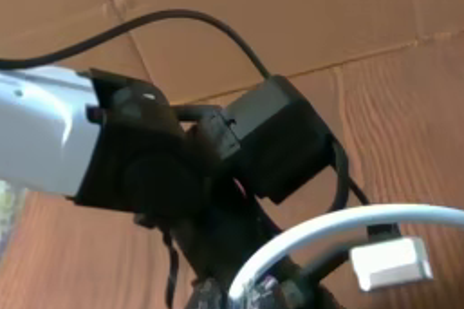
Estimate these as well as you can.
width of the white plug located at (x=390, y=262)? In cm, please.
2.4 cm

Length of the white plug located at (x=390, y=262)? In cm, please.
4.1 cm

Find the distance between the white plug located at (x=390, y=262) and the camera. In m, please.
0.334 m

